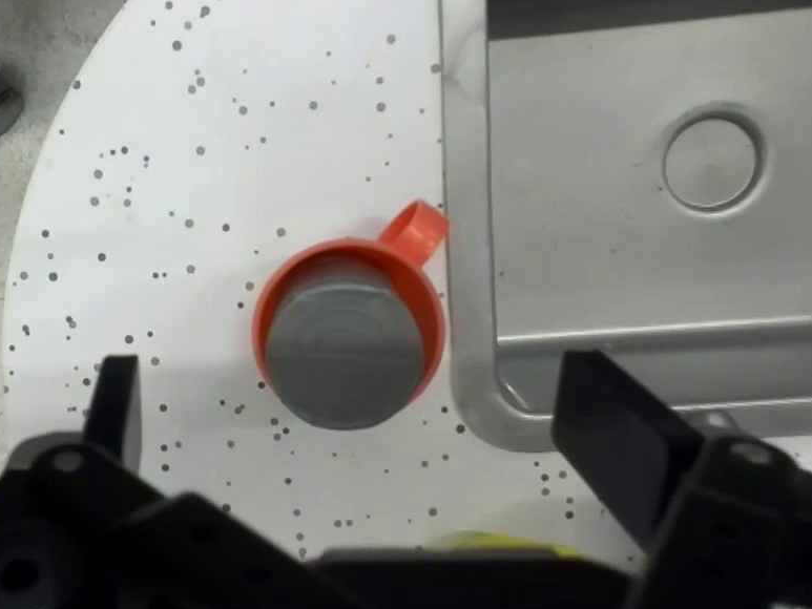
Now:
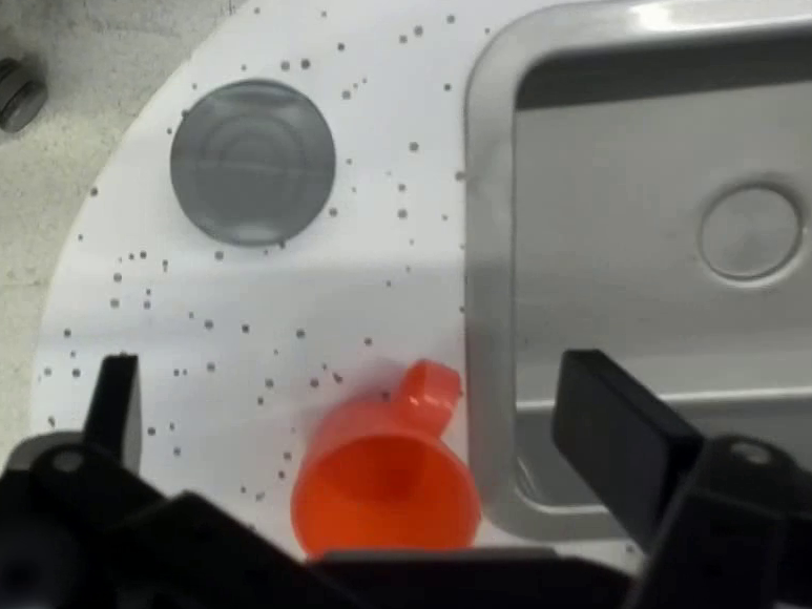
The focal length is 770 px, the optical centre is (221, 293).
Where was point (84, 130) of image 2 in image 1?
hidden
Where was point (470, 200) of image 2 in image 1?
[445, 92]
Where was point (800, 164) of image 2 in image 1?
[757, 94]
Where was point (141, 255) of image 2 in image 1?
[120, 151]
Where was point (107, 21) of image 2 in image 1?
[85, 37]
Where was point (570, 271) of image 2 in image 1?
[542, 199]
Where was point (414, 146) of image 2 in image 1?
[391, 38]
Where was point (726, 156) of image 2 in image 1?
[686, 86]
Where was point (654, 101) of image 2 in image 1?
[617, 32]
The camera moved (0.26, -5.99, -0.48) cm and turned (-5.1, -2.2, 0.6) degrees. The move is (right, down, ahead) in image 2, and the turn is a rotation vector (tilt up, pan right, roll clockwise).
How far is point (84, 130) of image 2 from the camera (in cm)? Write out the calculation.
Match in image 1: hidden, so can't triangulate
Depth by eye ≈ 81.6 cm
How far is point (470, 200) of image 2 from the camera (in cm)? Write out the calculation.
Match in image 1: (445, 92)
Lens distortion: small
With the camera's turn undone = (445, 92) rotated by (5.1, 2.2, -0.6) degrees = (482, 11)
Parallax in y = 11 - 200 = -189 px
Pixels from centre = 11 - 293 = -282 px
Depth = (focal length * move down - pixels from centre * move ahead) / parallax = (770 * (-5.99) - (-282) * (-0.48)) / (-189) = (-4612.3 - 135.36) / (-189) = -4747.66 / (-189) = 25.1 cm
